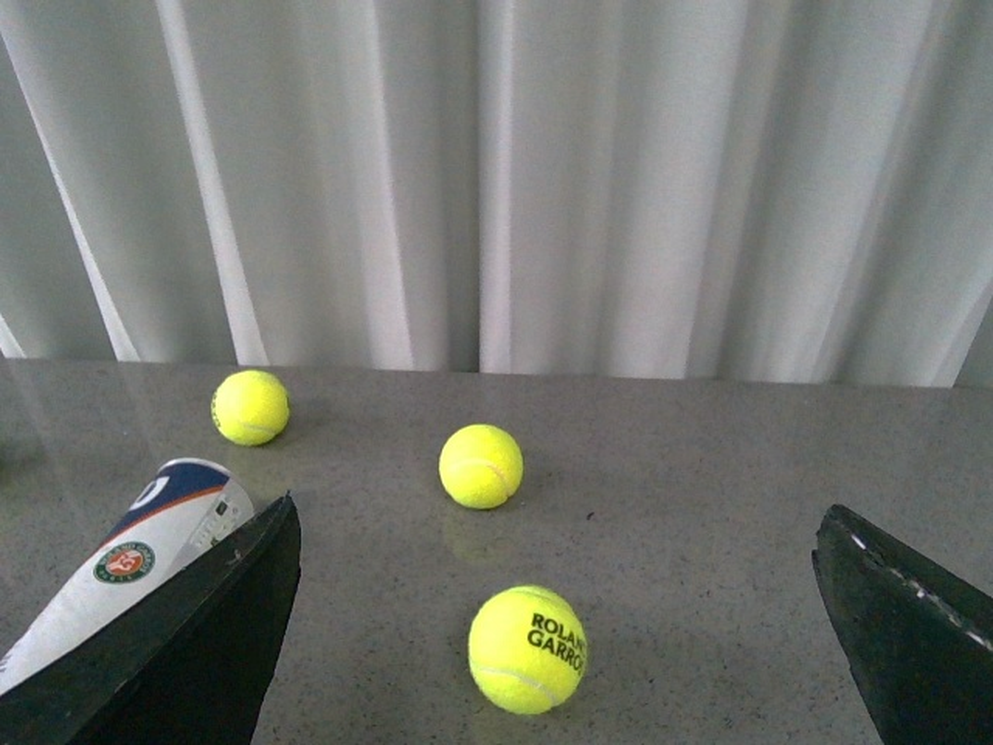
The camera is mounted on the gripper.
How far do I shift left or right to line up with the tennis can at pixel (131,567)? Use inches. 9 in to the left
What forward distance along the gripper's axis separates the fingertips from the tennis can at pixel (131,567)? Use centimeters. Around 18 cm
